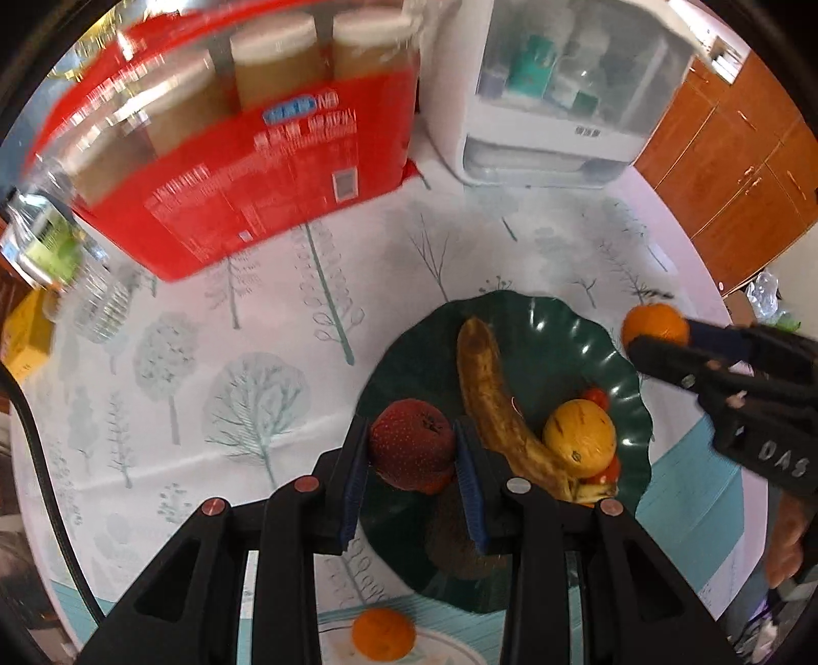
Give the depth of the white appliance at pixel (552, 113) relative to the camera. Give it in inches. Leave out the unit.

7.7

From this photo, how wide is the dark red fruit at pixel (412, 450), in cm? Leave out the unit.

3.0

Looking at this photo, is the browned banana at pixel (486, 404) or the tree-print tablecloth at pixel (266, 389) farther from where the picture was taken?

tree-print tablecloth

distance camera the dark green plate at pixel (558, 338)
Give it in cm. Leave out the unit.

23.2

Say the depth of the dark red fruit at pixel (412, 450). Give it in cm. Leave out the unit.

10.0

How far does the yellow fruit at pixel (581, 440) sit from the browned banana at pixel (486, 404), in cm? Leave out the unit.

6.7

